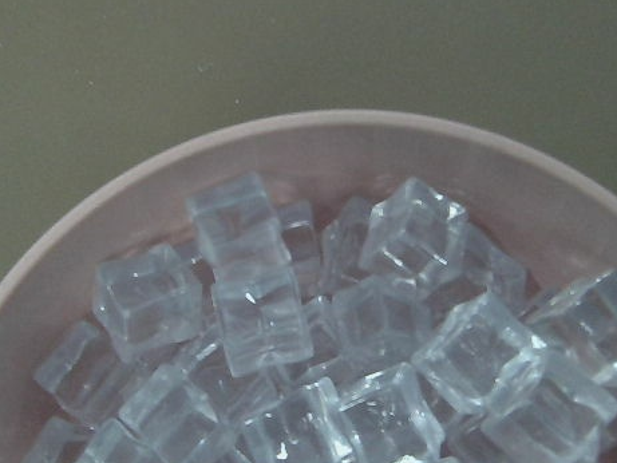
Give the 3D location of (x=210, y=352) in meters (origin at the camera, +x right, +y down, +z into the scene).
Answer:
(-0.028, 0.034, 0.175)

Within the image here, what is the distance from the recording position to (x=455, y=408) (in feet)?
0.572

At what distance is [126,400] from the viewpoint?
174 mm

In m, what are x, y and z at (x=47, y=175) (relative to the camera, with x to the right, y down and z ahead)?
(-0.104, -0.022, 0.245)

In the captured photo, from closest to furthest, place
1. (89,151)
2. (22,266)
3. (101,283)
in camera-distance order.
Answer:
(22,266) < (101,283) < (89,151)

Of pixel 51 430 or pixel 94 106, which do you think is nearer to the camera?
pixel 51 430

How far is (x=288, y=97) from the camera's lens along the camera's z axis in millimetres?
250

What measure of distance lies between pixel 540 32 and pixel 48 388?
0.729 ft

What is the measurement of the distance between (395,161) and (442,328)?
4.9 centimetres

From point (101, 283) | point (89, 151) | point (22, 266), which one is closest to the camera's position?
point (22, 266)

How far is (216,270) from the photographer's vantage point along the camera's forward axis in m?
0.173

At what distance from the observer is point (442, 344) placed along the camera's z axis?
17.4cm

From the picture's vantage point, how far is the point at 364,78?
25.1cm

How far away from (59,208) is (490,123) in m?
0.173

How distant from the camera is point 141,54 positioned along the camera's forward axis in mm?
251

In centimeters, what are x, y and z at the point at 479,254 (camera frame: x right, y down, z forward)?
(4.9, 0.7, 18.1)

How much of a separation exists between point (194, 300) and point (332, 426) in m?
0.053

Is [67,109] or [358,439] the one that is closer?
[358,439]

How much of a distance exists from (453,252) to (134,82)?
5.85 inches

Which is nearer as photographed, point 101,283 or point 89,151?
point 101,283

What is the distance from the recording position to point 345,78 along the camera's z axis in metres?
0.251

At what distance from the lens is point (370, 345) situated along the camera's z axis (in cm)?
17.8
